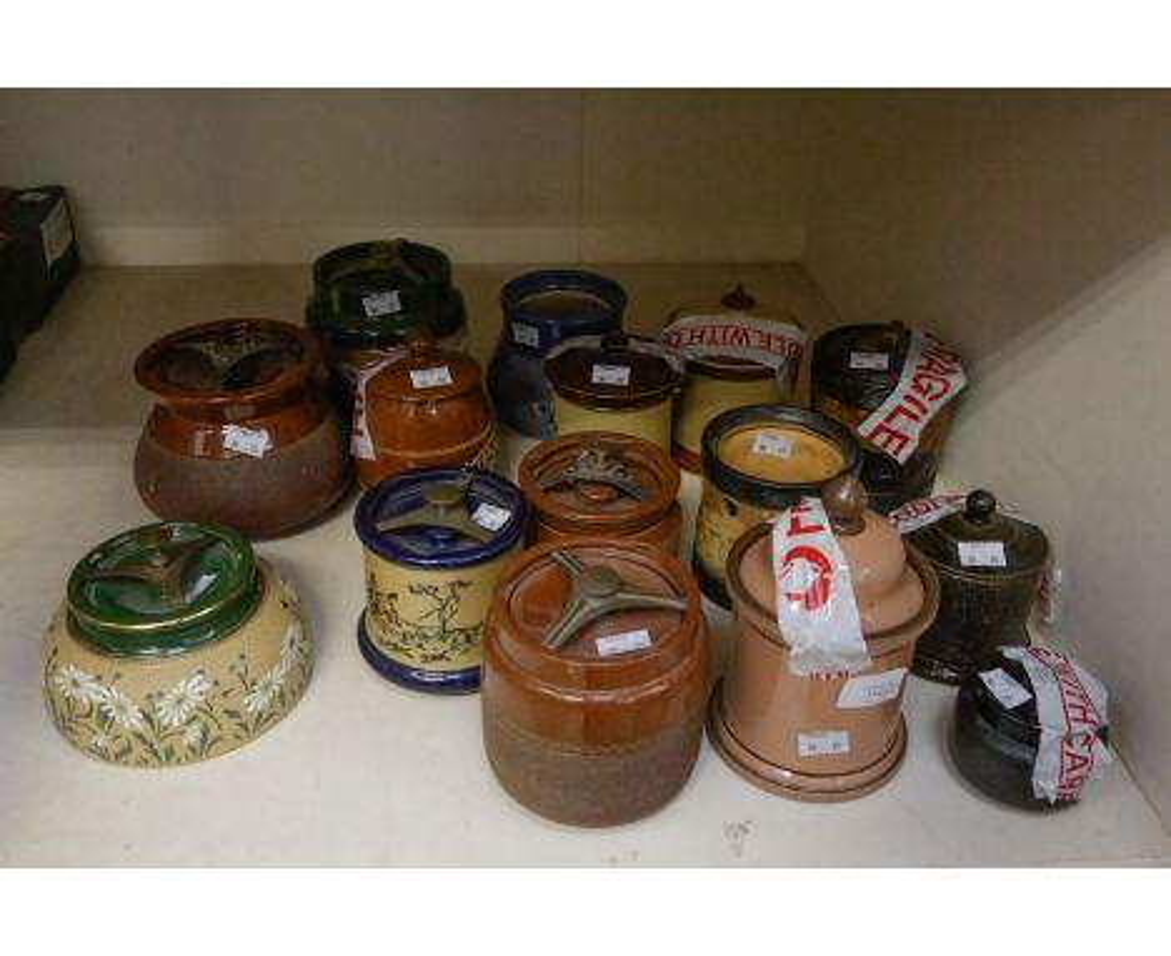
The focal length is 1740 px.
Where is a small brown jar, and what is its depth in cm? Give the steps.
Location: (594, 679)
Opposite edges: (589, 824), (599, 539)
Size in pixels = √((599 − 589)² + (824 − 539)²) = 285 px
Real size ≈ 15.4 cm
Distance = focal length × real size ÷ size in pixels = 1740 × 15.4 ÷ 285 = 94.0 cm
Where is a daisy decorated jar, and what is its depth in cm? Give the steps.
Location: (173, 646)
Opposite edges: (46, 694), (296, 601)
Size in pixels = √((296 − 46)² + (694 − 601)²) = 267 px
Real size ≈ 15.2 cm
Distance = focal length × real size ÷ size in pixels = 1740 × 15.2 ÷ 267 = 99.1 cm
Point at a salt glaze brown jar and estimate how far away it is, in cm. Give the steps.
Location: (821, 704)
Opposite edges: (784, 794), (861, 486)
Size in pixels = √((861 − 784)² + (794 − 486)²) = 317 px
Real size ≈ 17.8 cm
Distance = focal length × real size ÷ size in pixels = 1740 × 17.8 ÷ 317 = 97.7 cm
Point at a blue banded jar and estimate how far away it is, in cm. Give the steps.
Location: (434, 571)
Opposite edges: (411, 686), (456, 469)
Size in pixels = √((456 − 411)² + (686 − 469)²) = 222 px
Real size ≈ 13.3 cm
Distance = focal length × real size ÷ size in pixels = 1740 × 13.3 ÷ 222 = 104.2 cm
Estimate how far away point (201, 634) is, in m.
0.979
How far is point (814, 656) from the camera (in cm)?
93.9
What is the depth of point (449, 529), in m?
1.044
